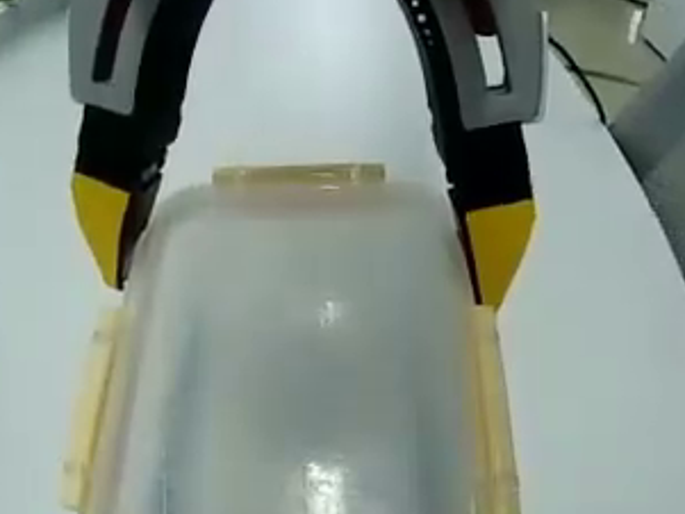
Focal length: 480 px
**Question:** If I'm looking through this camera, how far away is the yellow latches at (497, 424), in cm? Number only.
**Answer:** 13.4

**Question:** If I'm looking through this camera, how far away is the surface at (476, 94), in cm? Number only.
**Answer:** 11.3

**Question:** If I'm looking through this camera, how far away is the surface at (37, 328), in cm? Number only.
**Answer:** 21.5

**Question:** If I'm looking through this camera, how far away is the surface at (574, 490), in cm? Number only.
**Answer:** 16.7

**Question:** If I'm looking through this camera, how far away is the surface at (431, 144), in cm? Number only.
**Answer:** 29.8

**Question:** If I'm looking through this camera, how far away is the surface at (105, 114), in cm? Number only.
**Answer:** 12.2

